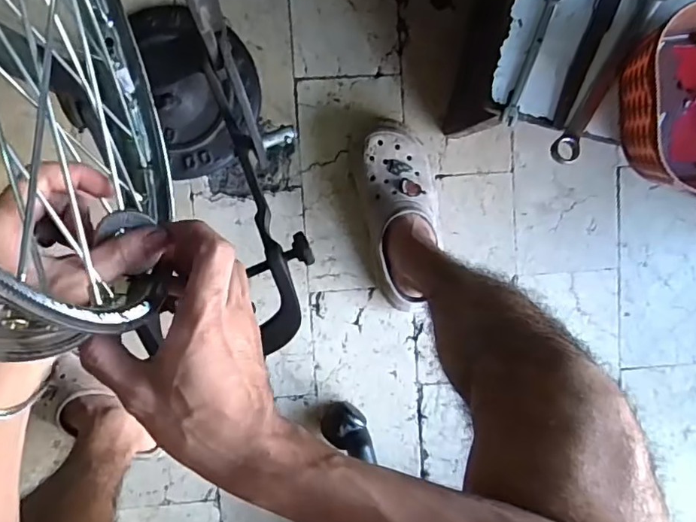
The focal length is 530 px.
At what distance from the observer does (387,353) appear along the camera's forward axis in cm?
77.7

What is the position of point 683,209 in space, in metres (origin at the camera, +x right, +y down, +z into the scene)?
(0.493, -0.077, 0.802)

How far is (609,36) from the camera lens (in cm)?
51.2

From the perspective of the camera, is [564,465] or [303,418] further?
[303,418]

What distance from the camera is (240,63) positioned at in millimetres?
689

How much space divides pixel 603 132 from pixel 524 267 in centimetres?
28.3

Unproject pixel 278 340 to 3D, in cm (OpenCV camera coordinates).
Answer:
(-5.9, 6.7, 44.5)

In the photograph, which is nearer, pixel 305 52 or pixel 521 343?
pixel 521 343

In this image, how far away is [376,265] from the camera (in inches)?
29.19

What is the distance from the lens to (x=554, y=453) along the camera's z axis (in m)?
0.283

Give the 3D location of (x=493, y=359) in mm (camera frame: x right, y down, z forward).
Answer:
(95, 64, 354)

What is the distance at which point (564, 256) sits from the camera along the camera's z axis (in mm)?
789

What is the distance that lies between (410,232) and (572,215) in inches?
10.78

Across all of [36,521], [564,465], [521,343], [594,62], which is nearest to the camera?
[564,465]

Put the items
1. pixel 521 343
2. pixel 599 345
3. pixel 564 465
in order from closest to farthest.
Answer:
pixel 564 465 < pixel 521 343 < pixel 599 345

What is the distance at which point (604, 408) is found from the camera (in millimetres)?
290

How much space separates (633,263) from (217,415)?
72.1 centimetres

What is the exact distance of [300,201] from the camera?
0.737 metres

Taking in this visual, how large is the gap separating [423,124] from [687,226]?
42.6 centimetres

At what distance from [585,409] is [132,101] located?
0.405m

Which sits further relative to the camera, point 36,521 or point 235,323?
point 36,521

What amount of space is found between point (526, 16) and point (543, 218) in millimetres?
349

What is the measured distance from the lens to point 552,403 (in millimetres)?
294
